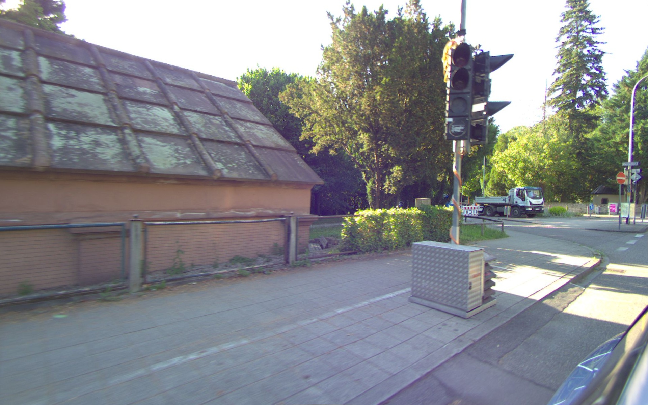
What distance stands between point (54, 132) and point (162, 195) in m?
1.77

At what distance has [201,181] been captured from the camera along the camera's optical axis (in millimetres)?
6294

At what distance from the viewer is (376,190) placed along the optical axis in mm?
10511

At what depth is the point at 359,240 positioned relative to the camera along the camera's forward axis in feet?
24.4

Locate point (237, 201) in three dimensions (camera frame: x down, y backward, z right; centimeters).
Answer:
(5, -686, -169)

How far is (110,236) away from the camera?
210 inches

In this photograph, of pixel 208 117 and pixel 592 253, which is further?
pixel 592 253

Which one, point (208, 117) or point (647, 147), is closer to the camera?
point (208, 117)

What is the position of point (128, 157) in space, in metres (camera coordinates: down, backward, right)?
(-0.66, -5.50, -3.15)

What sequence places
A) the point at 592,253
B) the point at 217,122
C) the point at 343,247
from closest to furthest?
the point at 343,247 → the point at 217,122 → the point at 592,253

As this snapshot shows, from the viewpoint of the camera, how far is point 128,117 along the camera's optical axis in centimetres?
625

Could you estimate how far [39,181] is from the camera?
186 inches

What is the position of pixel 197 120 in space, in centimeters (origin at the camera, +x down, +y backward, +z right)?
(-173, -775, -283)

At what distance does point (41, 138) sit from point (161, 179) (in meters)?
1.68

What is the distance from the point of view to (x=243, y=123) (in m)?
8.87

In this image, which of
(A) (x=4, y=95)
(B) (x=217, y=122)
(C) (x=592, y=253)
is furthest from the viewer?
(C) (x=592, y=253)

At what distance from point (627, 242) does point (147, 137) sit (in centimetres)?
1563

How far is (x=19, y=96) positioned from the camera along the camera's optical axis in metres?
5.52

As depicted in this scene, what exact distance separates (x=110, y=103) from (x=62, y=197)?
2.55 m

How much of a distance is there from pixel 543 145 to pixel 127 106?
48.9 m

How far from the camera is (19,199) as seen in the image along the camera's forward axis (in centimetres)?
461

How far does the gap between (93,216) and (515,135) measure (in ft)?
199
